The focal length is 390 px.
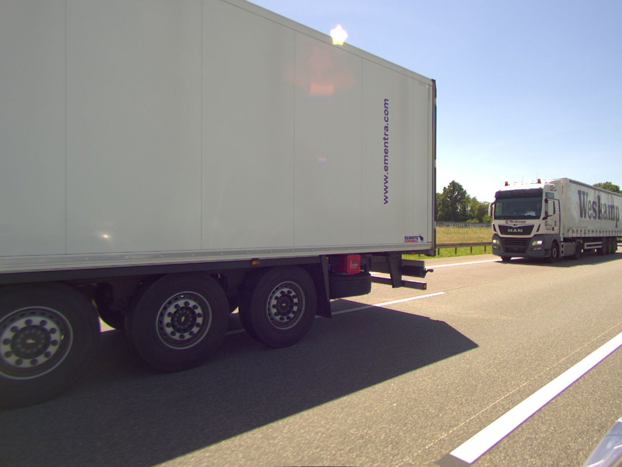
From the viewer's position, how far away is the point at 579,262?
1741cm

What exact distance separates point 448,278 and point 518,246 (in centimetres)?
847

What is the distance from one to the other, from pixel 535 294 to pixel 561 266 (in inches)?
329

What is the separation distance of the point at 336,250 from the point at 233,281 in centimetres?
223

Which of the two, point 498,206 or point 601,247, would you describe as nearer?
point 498,206

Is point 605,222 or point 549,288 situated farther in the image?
point 605,222

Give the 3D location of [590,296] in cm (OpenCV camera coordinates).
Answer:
(626, 135, 850)

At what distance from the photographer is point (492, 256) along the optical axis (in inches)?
834

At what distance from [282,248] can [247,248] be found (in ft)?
1.87

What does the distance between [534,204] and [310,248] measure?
18.5 meters

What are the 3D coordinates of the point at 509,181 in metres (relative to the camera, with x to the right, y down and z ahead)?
(9.93, -2.50, 19.00)

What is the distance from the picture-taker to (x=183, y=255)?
398 centimetres

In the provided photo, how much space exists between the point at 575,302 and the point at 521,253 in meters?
11.1

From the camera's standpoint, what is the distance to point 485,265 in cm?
1583

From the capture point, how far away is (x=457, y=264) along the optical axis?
16.3 meters

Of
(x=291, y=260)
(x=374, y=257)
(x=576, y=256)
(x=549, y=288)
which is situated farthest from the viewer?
(x=576, y=256)

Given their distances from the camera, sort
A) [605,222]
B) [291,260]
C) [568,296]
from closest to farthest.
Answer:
1. [291,260]
2. [568,296]
3. [605,222]

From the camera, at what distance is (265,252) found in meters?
4.60

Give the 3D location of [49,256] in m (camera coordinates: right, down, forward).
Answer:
(-2.19, 0.18, 3.29)

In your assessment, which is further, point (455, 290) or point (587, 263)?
point (587, 263)

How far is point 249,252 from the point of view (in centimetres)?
445

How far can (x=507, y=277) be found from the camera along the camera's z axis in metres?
11.8

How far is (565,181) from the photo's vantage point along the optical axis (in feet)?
61.9
